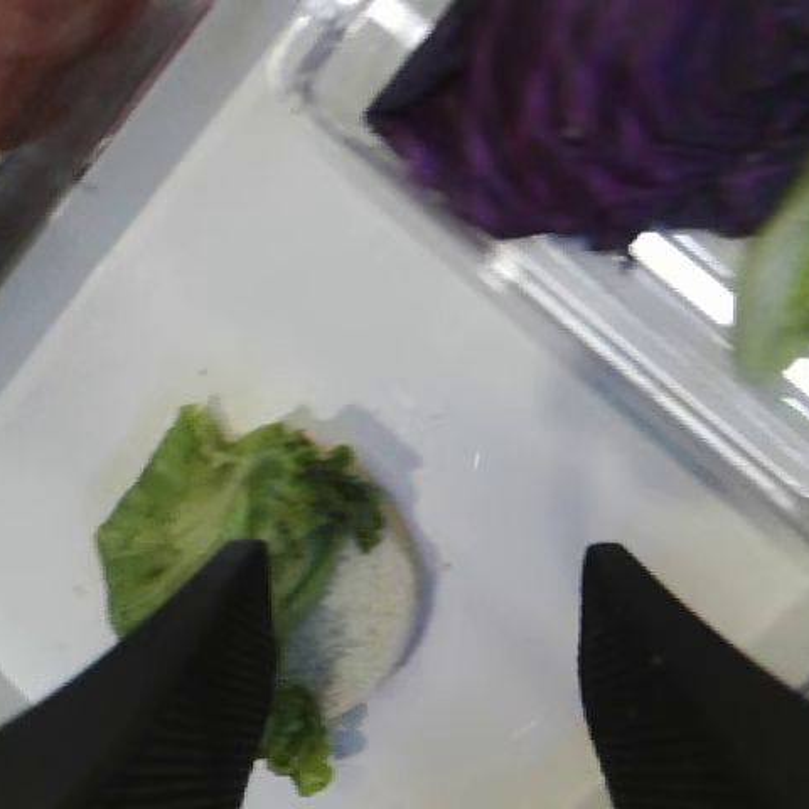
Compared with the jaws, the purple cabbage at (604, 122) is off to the right.
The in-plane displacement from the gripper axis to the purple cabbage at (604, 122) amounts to 0.044 meters to the right and 0.058 meters up.
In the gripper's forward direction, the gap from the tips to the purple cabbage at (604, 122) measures 0.114 meters.
